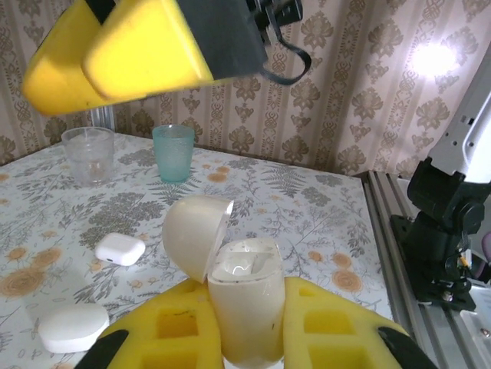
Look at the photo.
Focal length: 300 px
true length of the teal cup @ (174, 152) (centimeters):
11.2
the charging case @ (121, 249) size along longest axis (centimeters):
5.7
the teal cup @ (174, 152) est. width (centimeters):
6.7
